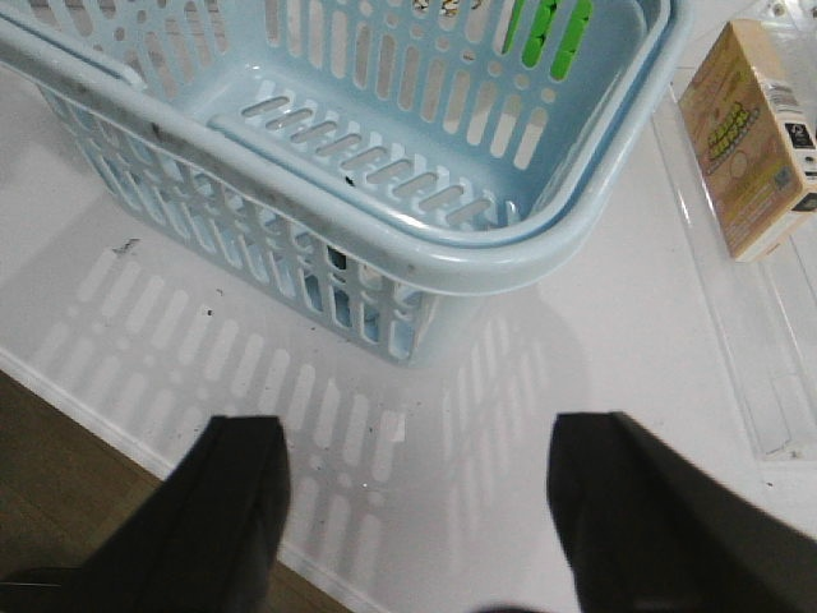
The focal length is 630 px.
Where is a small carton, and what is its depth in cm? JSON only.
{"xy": [747, 127], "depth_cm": 43.0}
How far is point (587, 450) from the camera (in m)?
0.102
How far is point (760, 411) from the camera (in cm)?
40.1
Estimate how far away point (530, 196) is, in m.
0.441
